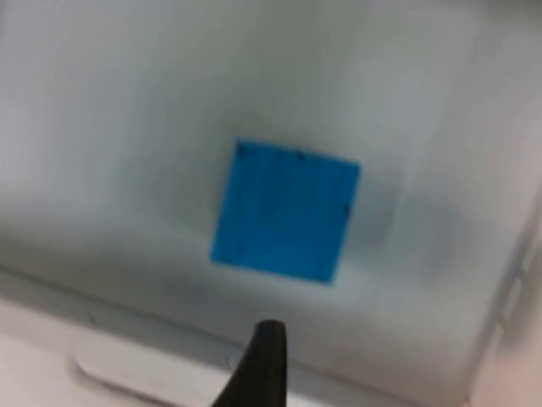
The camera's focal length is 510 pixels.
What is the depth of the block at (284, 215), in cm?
19.2
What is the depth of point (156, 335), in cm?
25.3
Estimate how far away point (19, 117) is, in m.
0.257
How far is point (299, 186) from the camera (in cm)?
19.4
